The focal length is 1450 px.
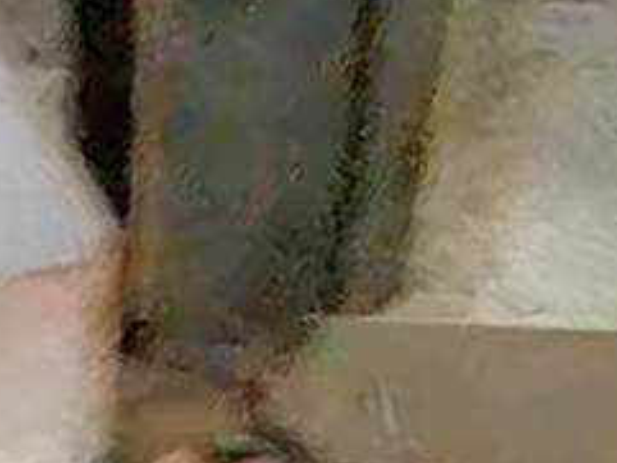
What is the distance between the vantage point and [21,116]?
106.7 centimetres

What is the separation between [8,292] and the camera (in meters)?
0.77

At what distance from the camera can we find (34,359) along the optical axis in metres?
0.78

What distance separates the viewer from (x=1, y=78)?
1053 mm

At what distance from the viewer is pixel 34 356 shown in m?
0.78

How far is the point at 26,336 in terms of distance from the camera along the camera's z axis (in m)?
0.77
